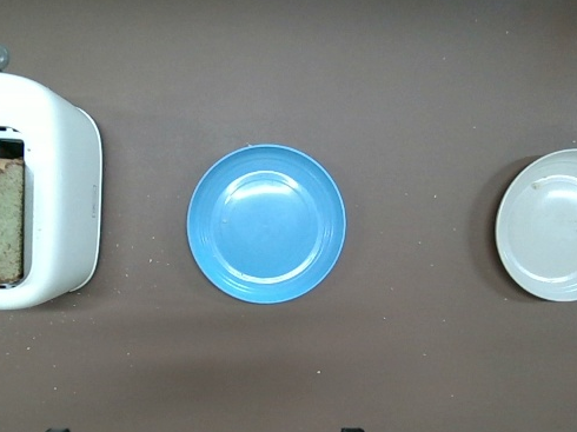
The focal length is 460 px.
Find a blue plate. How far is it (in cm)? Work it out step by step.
Pixel: (267, 224)
Opposite edges: (210, 280), (322, 168)
Span in the image = √((322 - 210)² + (280 - 168)²) = 158 px
Real span ≈ 19.7 cm
Distance from the camera = focal length × real span / span in the image = 460 × 19.7 / 158 = 57.4 cm
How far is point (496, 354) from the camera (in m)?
0.626
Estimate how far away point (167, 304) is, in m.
0.601
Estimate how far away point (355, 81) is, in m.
0.576
